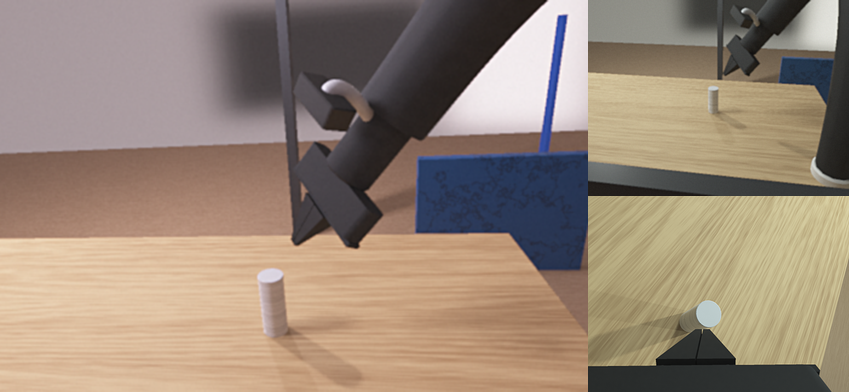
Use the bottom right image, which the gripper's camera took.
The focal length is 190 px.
1. Tell me whether the jaws would still fall short of the cylinder once pushed 4 centimetres along their axis. Reply YES or NO.
YES
2. How far must the arm move sideways so the gripper is aligned with the cylinder?
Left 0.5 centimetres
